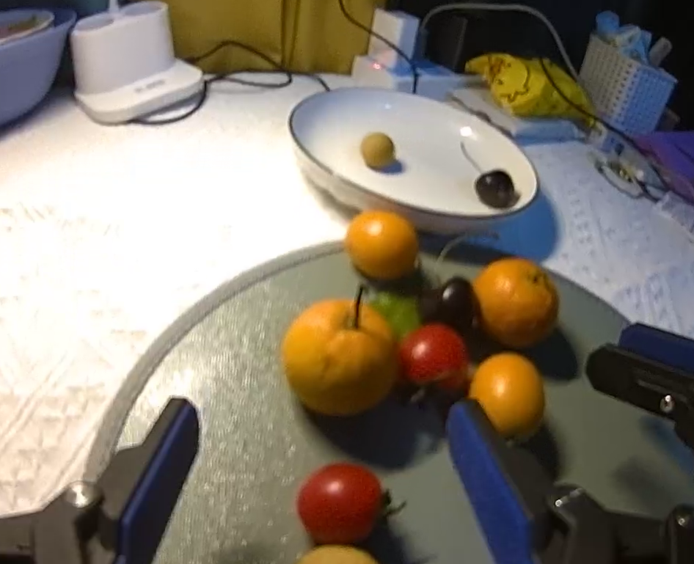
**Question:** Range to pixel (674, 453)? Round it.
**Answer:** 18 cm.

**Question:** camera distance: pixel (225, 462) less than pixel (638, 285)? Reply YES or NO.
**Answer:** YES.

**Question:** Distance, pixel (674, 453) to pixel (225, 462)? Round it.
**Answer:** 22 cm.

**Question:** Would you say pixel (190, 425) or pixel (45, 367) is farther from the camera?
**Answer:** Pixel (45, 367).

**Question:** Does pixel (195, 513) or pixel (254, 400) sit farther from the camera?
**Answer:** Pixel (254, 400).

**Question:** Estimate the distance that separates pixel (638, 285) and pixel (45, 367). Round it.
**Answer:** 36 cm.

